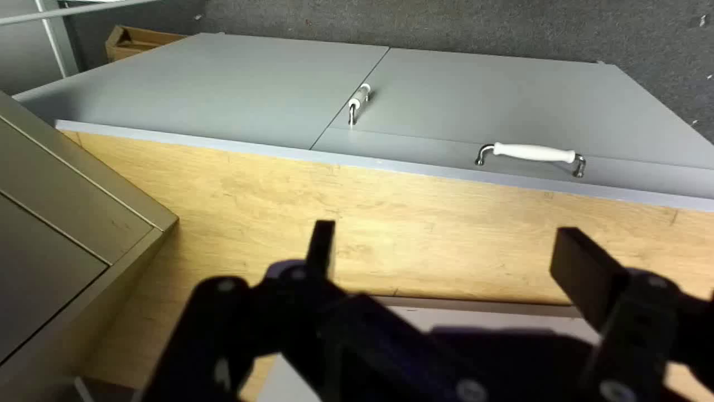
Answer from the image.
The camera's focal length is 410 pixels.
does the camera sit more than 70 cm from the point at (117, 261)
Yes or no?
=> no
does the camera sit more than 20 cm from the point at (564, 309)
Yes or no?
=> yes
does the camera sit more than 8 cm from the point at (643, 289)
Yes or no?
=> yes
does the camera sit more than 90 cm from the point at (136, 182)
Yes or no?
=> no
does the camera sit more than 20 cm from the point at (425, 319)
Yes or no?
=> yes
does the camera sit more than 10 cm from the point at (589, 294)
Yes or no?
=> yes
